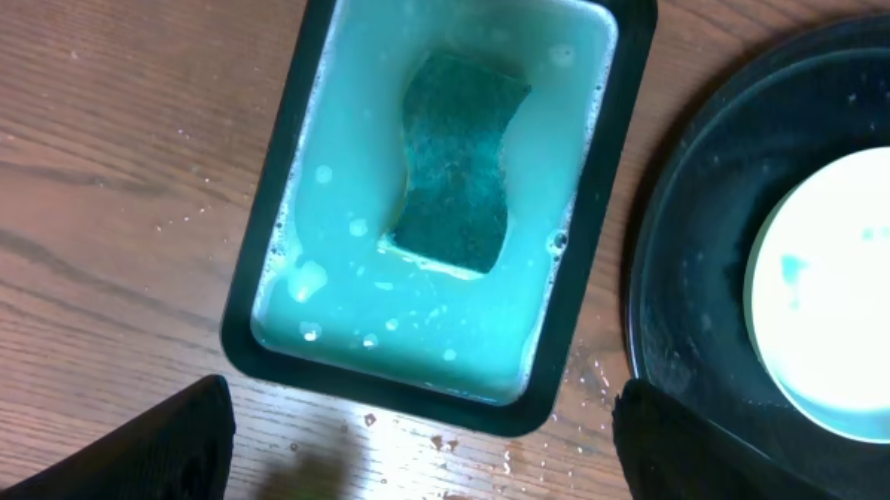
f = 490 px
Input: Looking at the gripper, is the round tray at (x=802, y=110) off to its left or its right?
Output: right
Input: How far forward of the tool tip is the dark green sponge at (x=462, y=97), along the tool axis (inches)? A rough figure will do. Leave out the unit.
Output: 9
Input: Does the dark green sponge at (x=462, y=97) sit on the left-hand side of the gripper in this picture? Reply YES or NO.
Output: NO
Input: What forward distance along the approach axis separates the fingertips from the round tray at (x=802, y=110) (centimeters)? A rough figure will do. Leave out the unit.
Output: 24
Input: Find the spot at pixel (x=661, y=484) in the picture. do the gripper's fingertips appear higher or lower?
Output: higher
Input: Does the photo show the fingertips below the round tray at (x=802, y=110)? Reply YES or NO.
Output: YES
